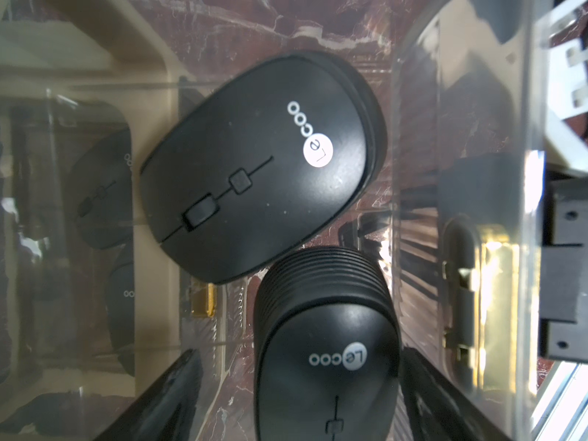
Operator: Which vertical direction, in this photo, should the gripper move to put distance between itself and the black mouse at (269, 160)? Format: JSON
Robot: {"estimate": "down"}
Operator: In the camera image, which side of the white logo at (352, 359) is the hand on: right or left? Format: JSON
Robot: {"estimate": "left"}
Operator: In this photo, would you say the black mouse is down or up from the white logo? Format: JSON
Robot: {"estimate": "up"}
